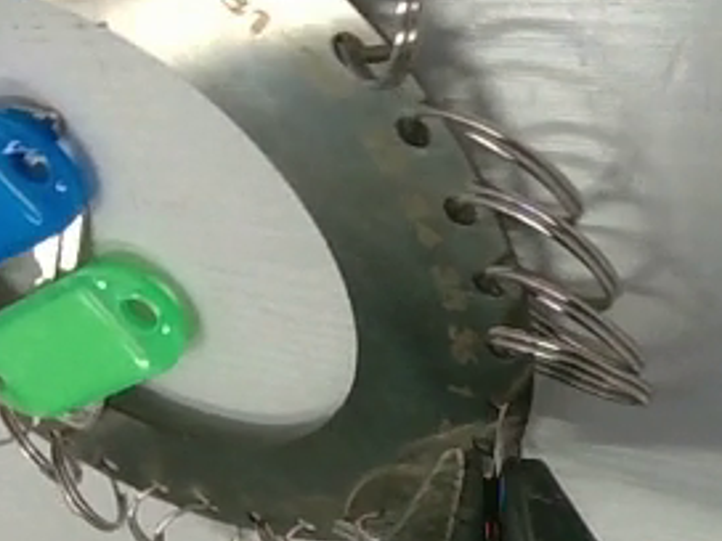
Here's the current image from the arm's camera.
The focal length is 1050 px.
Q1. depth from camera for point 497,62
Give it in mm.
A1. about 119 millimetres

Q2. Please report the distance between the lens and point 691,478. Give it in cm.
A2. about 14.8 centimetres

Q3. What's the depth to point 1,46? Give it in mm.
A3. about 159 millimetres

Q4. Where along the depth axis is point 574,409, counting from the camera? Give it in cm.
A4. about 14.9 centimetres

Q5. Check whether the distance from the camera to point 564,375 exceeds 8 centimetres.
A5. yes

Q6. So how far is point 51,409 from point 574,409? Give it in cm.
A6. about 10.5 centimetres

